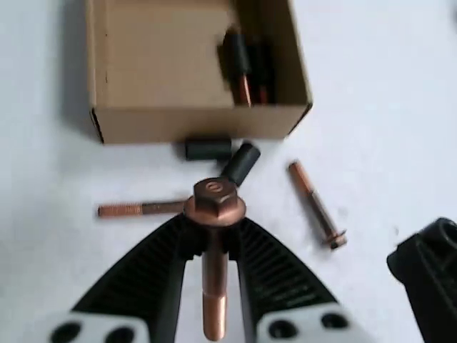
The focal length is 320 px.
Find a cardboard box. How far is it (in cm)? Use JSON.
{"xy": [159, 88], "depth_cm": 26.8}
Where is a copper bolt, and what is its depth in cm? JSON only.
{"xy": [335, 239], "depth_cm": 24.7}
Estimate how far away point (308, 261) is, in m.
0.25
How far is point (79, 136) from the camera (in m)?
0.24
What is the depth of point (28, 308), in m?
0.20
